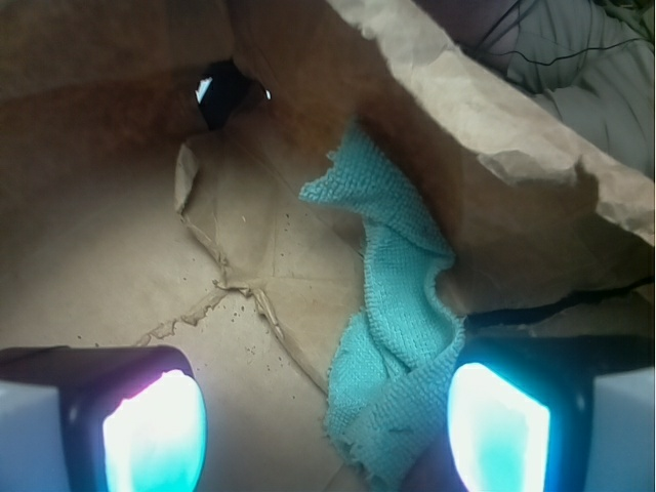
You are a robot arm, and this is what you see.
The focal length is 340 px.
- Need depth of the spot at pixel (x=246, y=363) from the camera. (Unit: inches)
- Approx. 6 inches.
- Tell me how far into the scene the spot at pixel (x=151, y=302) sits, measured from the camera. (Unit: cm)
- Approx. 15 centimeters.
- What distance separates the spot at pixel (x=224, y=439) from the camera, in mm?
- Approx. 139 millimeters.
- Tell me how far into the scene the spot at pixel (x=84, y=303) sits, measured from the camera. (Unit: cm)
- Approx. 15 centimeters.
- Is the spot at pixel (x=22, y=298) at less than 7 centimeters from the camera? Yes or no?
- No.
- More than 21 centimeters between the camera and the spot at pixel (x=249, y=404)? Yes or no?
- No.
